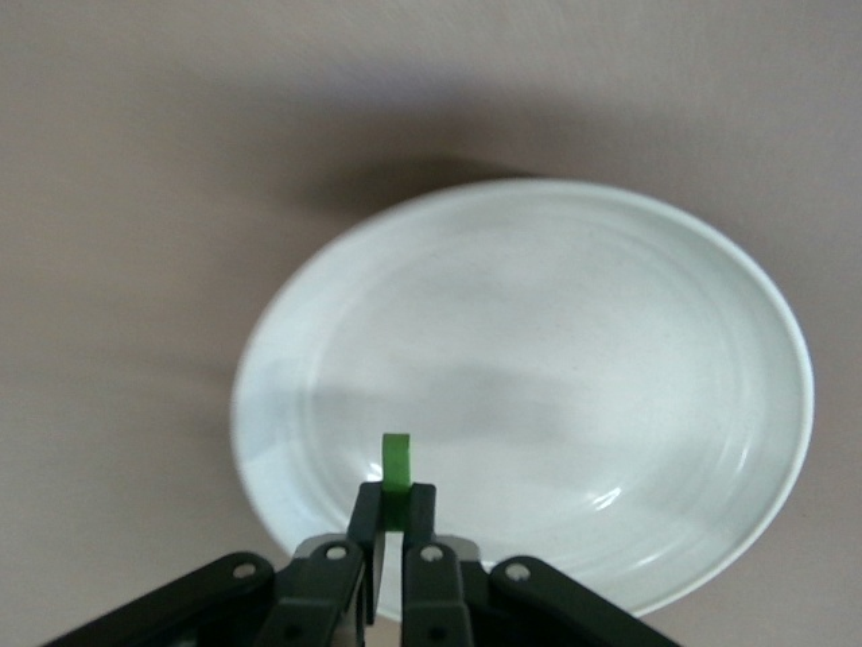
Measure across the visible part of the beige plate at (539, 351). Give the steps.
Actual span ≈ 18.5 cm
Edges: (253, 335), (809, 435)
Span in the image = √((809 - 253)² + (435 - 335)²) = 565 px
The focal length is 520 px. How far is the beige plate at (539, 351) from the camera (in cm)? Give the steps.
Depth = focal length × actual span / span in the image = 520 × 18.5 / 565 = 17.0 cm
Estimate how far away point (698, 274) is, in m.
0.165
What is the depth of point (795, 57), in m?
0.146
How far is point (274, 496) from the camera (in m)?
0.202
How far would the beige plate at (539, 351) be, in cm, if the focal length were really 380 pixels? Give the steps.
Depth = focal length × actual span / span in the image = 380 × 18.5 / 565 = 12.4 cm
